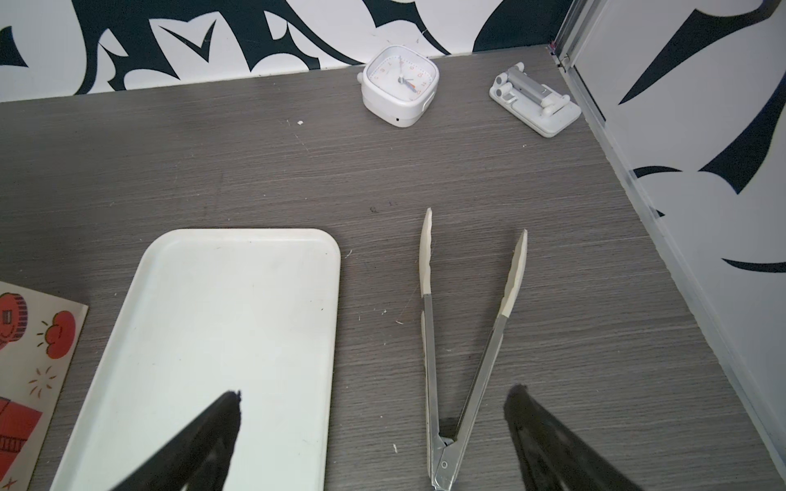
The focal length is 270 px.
x, y, z in cm of the white clock relative to the camera (x right, y up, z backward)? -> (3.1, 19.9, -35.8)
